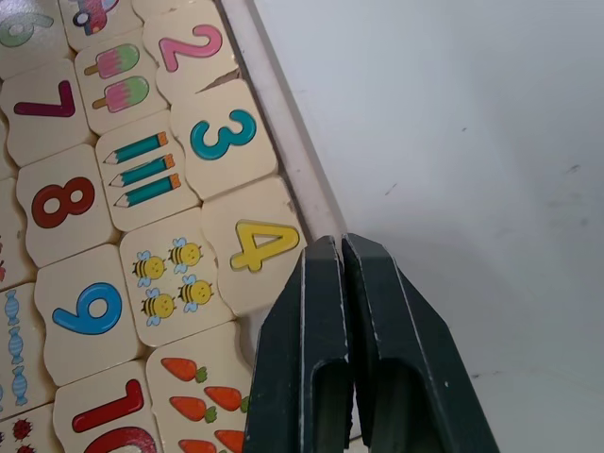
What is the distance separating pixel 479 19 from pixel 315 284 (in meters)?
0.110

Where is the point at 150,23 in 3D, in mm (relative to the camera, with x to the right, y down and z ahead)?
(-54, -72, 131)

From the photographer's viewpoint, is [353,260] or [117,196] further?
[117,196]

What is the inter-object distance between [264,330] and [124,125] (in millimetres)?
92

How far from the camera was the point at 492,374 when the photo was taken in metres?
0.097

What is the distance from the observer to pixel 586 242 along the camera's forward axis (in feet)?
0.335

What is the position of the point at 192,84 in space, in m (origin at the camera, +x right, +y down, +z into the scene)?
(-0.036, -0.047, 0.122)

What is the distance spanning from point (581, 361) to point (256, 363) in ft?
0.292

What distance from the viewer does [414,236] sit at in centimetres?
10.7

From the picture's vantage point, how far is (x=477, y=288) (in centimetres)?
10.2

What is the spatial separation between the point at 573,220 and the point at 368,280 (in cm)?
7.1

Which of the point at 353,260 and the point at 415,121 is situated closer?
the point at 353,260

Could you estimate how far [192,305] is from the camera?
0.105 meters

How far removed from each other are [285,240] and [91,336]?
6.2cm

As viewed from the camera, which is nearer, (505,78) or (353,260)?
(353,260)

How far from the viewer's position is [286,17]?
0.130 metres

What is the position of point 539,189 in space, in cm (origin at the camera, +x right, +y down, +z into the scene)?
(6.9, -1.1, 10.7)

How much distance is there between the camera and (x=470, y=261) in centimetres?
10.4

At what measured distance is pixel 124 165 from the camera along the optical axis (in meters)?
0.117

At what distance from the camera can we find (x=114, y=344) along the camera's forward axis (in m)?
0.104

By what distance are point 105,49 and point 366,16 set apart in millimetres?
93
